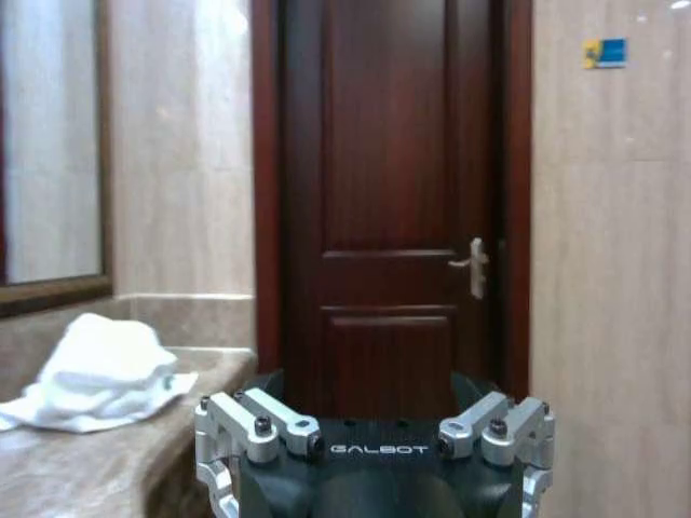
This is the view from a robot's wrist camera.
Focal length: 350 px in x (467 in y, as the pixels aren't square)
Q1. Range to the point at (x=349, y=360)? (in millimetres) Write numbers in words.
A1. one thousand one hundred fifty millimetres

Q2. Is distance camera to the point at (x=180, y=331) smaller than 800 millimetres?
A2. no

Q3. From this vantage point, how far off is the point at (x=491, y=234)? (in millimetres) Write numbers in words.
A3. one thousand one hundred twelve millimetres

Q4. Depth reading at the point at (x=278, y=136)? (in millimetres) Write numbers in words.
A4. one thousand forty-six millimetres

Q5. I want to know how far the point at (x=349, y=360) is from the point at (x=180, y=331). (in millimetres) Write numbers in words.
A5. five hundred nineteen millimetres

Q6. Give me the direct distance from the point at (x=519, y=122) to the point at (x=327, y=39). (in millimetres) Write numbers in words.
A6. six hundred twenty-five millimetres

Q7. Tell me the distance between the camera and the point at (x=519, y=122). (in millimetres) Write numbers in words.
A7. one thousand sixteen millimetres

